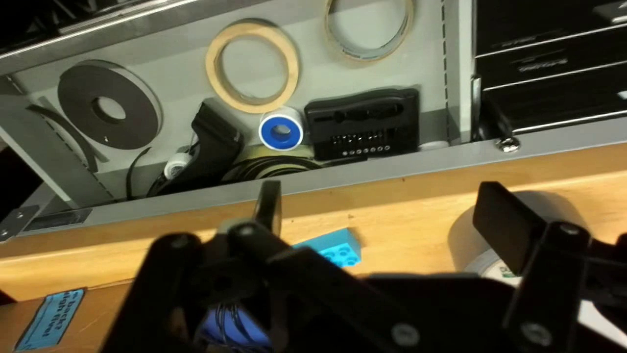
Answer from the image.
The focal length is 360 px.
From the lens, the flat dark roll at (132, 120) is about 19.1in away.
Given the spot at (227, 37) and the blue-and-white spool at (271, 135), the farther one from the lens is the blue-and-white spool at (271, 135).
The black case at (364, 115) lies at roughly 17.9in from the camera.
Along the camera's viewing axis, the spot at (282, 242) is 4.1in out.
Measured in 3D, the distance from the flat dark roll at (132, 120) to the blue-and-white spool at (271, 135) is 7.4in.
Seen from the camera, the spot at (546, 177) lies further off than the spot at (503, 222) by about 8.4in.
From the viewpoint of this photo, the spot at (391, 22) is 16.0in away.
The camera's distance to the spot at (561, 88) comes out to 16.2in.
